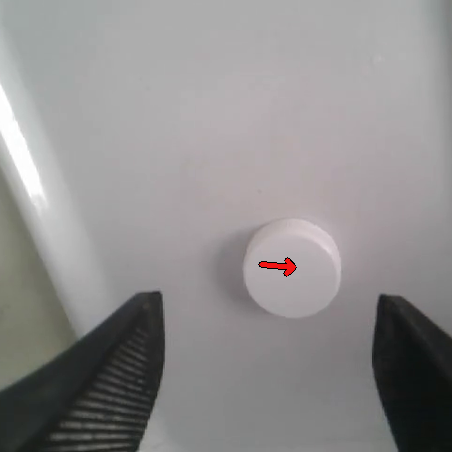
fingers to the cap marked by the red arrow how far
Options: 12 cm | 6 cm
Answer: 6 cm
